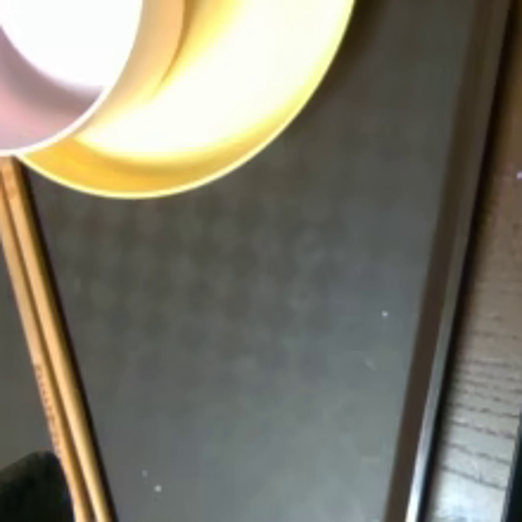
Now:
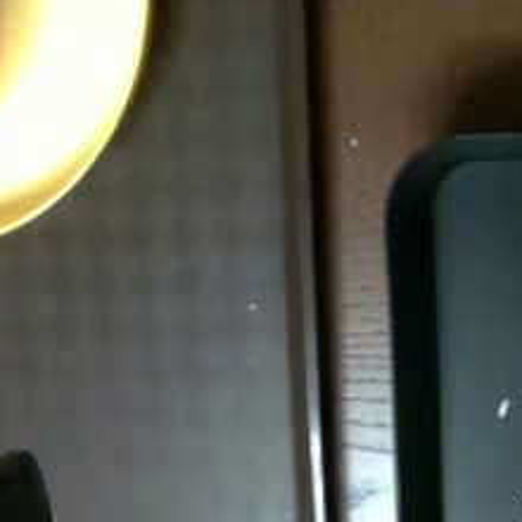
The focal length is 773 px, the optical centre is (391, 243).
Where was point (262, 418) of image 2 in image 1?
[369, 423]
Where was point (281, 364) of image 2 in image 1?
[400, 375]
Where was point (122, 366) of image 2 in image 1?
[245, 343]
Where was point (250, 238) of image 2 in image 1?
[397, 247]
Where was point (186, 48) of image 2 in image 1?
[375, 53]
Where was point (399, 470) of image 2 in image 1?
[508, 507]
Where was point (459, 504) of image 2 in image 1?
out of view
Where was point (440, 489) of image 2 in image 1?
out of view
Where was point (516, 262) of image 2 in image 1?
out of view
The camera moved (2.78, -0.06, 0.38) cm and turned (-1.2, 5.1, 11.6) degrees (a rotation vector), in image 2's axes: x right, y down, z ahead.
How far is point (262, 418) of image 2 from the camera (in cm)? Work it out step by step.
In image 1: (369, 423)
Lens distortion: small
Without the rotation = (369, 423) rotated by (1.2, -5.1, -11.6) degrees = (336, 415)
Disparity in x = 336 - 262 = 74 px
Pixels from centre = 336 - 391 = -55 px
Depth = (focal length × move right - pixels from centre × move ahead) / disparity = (773 × 2.78 - (-55) × 0.38) / 74 = (2148.94 - (-20.9)) / 74 = 2169.84 / 74 = 29.3 cm
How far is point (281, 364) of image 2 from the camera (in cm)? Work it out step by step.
In image 1: (400, 375)
Lens distortion: small
Without the rotation = (400, 375) rotated by (1.2, -5.1, -11.6) degrees = (356, 361)
Disparity in x = 356 - 281 = 75 px
Pixels from centre = 356 - 391 = -35 px
Depth = (focal length × move right - pixels from centre × move ahead) / disparity = (773 × 2.78 - (-35) × 0.38) / 75 = (2148.94 - (-13.3)) / 75 = 2162.24 / 75 = 28.8 cm
